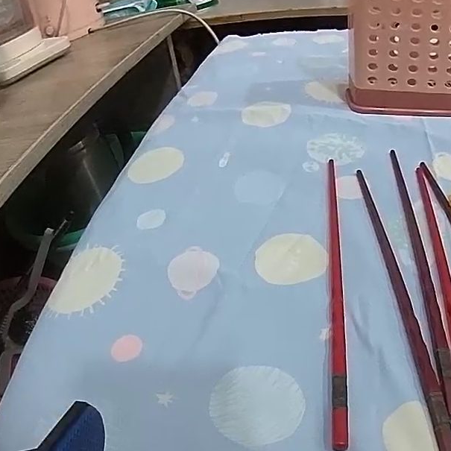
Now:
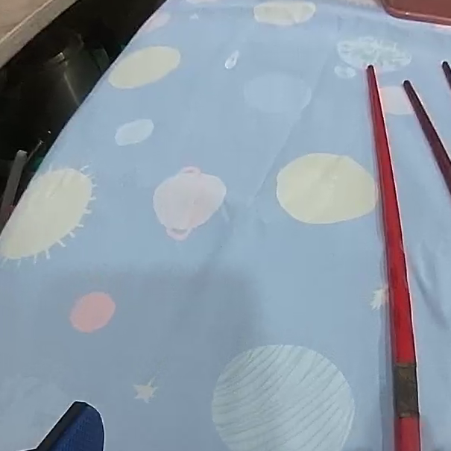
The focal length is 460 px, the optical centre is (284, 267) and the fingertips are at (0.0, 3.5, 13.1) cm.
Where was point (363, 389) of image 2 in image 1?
[311, 393]
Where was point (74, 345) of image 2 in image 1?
[113, 371]
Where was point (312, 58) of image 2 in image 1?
[286, 157]
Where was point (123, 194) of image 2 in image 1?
[145, 266]
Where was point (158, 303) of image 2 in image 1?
[172, 341]
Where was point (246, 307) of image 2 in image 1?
[233, 342]
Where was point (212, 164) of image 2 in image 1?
[209, 244]
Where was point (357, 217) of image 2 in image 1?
[313, 278]
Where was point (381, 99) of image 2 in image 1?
[337, 188]
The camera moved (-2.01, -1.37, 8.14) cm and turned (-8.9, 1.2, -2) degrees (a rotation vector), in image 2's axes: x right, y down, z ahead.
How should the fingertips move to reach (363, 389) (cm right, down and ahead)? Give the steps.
In image 1: (311, 393)
Lens distortion: small
With the camera's turn undone = (311, 393) rotated by (8.9, -1.2, 2) degrees = (298, 319)
Parallax in y = 319 - 389 = -70 px
Pixels from centre = 319 - 267 = 52 px
Depth = (focal length * move down - pixels from centre * move ahead) / parallax = (460 * (-1.37) - 52 * 8.14) / (-70) = (-630.2 - 423.28) / (-70) = -1053.48 / (-70) = 15.0 cm
Right of the camera ~ 2.7 cm
Down from the camera ~ 4.1 cm
Offset = (right, down, depth) - fingertips = (2.7, 4.1, 15.0) - (0.0, 3.5, 13.1) = (2.7, 0.6, 1.9) cm
If I closed now, would that point be between the fingertips? no
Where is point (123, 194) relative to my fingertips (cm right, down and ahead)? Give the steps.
In image 1: (145, 266)
Lens distortion: too large to triangulate
Depth ~ 21.7 cm
Right of the camera ~ -8.0 cm
Down from the camera ~ -3.6 cm
Offset = (right, down, depth) - fingertips = (-8.0, -3.6, 21.7) - (0.0, 3.5, 13.1) = (-8.0, -7.1, 8.6) cm
If I closed now, would that point be between the fingertips? no
